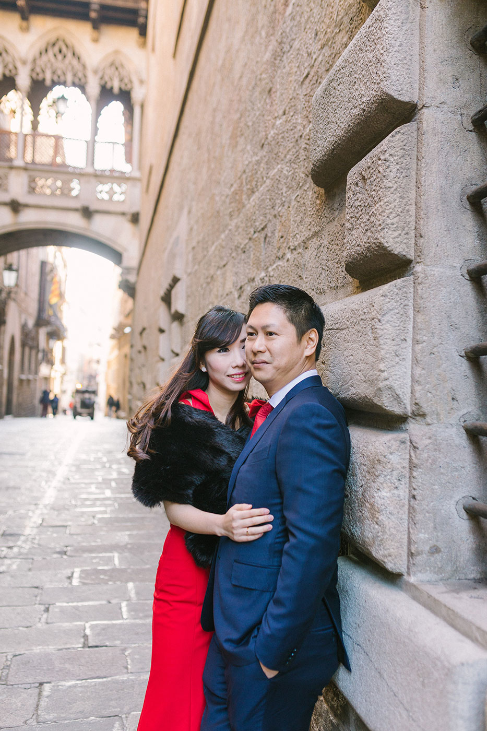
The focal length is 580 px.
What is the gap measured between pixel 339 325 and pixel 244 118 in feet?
7.83

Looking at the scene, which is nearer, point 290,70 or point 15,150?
point 290,70

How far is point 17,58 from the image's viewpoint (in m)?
17.7

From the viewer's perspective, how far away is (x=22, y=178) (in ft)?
56.7

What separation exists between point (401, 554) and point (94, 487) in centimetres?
645

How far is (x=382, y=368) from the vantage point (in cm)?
143

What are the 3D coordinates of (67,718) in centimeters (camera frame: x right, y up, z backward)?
(-71, -142, -232)

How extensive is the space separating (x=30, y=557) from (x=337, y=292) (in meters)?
3.45

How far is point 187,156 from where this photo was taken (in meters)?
6.67

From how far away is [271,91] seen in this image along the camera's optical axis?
9.76ft

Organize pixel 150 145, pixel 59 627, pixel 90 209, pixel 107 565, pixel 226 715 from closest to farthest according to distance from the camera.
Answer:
1. pixel 226 715
2. pixel 59 627
3. pixel 107 565
4. pixel 150 145
5. pixel 90 209

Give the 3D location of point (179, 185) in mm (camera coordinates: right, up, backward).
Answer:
(-808, 2289, -7344)

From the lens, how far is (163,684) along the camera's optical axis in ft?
5.85

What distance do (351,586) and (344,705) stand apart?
16.6 inches

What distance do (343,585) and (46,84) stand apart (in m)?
21.5

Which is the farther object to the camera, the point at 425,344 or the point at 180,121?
the point at 180,121

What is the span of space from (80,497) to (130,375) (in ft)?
43.7

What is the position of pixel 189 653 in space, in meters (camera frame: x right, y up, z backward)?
(-0.17, -0.89, -1.79)

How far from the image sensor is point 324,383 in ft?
6.38

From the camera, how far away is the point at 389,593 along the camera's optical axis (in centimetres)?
140

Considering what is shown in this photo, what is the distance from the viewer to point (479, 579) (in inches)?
53.1

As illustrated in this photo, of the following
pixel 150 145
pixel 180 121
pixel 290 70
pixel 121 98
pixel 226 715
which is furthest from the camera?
pixel 121 98
